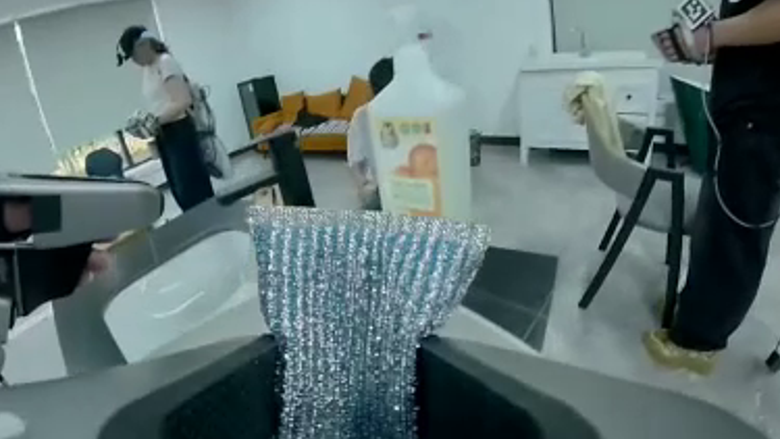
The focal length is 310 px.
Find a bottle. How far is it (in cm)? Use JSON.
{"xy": [417, 117], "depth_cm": 29.3}
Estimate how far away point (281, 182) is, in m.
0.502
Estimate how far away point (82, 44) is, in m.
2.703
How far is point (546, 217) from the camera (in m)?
1.658
